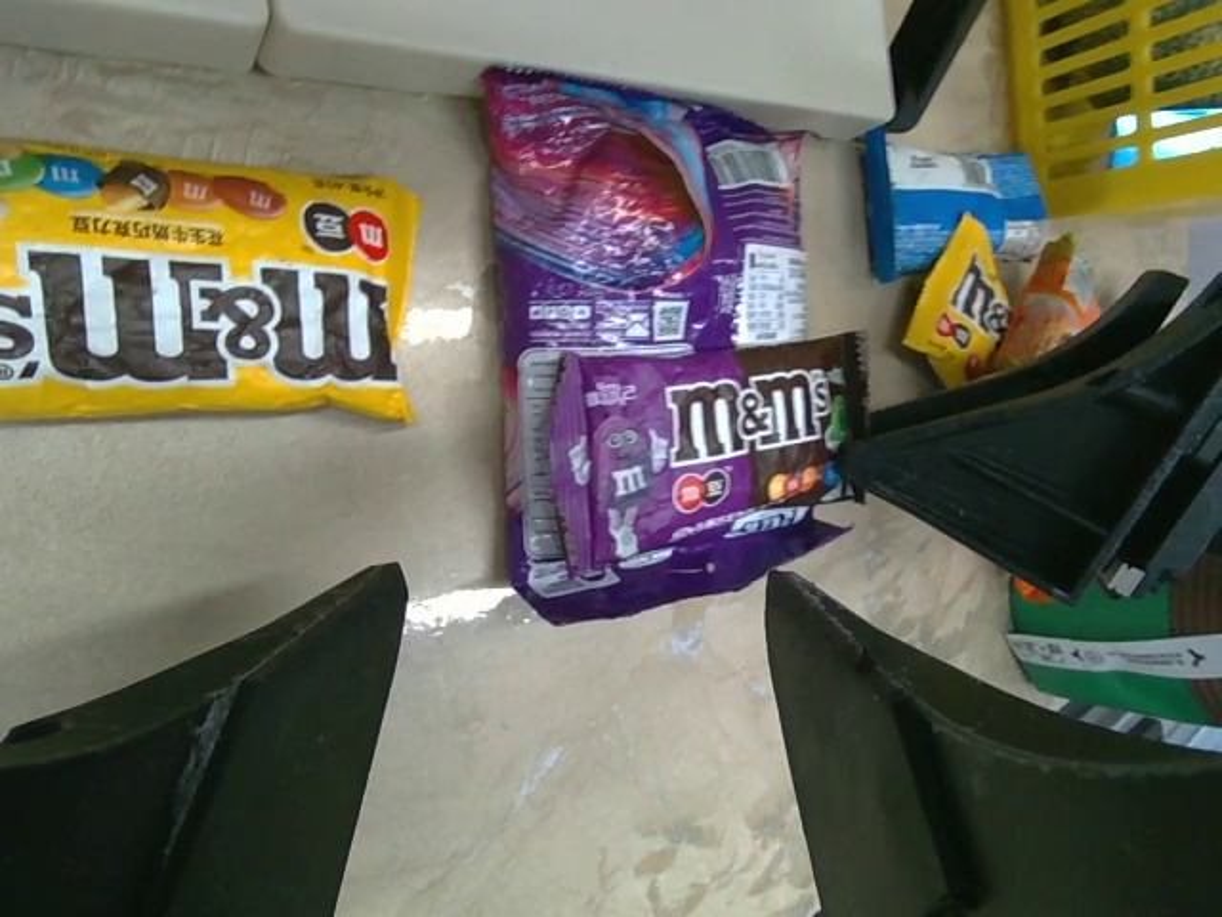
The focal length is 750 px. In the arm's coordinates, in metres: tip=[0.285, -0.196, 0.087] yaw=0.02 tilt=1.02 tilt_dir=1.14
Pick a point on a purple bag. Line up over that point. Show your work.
Purple bag: at (646, 209)
Spot straight below the gripper: (434, 557)
Error right in the picture: about 0.047 m
Error up in the picture: about 0.099 m
Picture right, in the arm's axes = (cos(yaw), sin(yaw)) = (cos(0.02), sin(0.02)) = (1.000, 0.020)
Picture up, in the arm's axes = (-sin(yaw), cos(yaw)) = (-0.020, 1.000)
Move = error right * picture right + error up * picture up = 0.047 * (1.000, 0.020) + 0.099 * (-0.020, 1.000) = (0.045, 0.100) m
New position = tip + move = (0.285, -0.196) + (0.045, 0.100) = (0.330, -0.096) m
Length of the move = sqrt(0.045^2 + 0.100^2) = 0.110 m
Lined up to begin with (within 0.02 m)? 0.110 >= 0.02, so no
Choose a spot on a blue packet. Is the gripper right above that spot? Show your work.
Blue packet: at (919, 191)
Spot straight below the gripper: (434, 557)
Error right in the picture: about 0.206 m
Error up in the picture: about 0.148 m
Picture right, in the arm's axes = (cos(yaw), sin(yaw)) = (cos(0.02), sin(0.02)) = (1.000, 0.020)
Picture up, in the arm's axes = (-sin(yaw), cos(yaw)) = (-0.020, 1.000)
Move = error right * picture right + error up * picture up = 0.206 * (1.000, 0.020) + 0.148 * (-0.020, 1.000) = (0.203, 0.152) m
New position = tip + move = (0.285, -0.196) + (0.203, 0.152) = (0.488, -0.044) m
Length of the move = sqrt(0.203^2 + 0.152^2) = 0.254 m
Lined up (within 0.02 m)? 0.254 >= 0.02, so no
